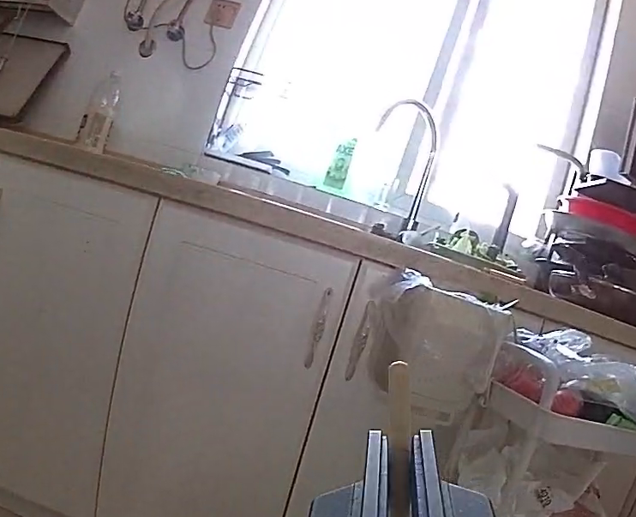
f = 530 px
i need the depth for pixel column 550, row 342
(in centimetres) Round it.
73

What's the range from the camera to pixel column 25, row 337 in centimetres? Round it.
90

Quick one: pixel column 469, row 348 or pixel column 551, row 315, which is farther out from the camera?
pixel column 551, row 315

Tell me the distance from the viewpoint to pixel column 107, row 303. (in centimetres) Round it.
91

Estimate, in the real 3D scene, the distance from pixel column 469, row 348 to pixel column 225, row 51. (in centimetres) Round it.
112

